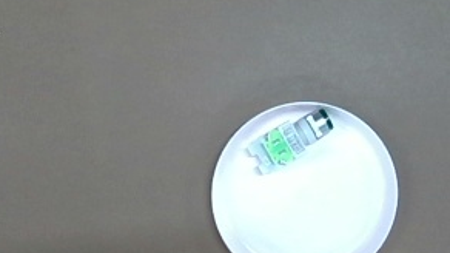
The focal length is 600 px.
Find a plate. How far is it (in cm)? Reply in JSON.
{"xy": [304, 222], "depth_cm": 61.1}
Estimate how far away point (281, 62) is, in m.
0.595
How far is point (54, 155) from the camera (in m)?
0.616
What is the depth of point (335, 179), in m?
0.605
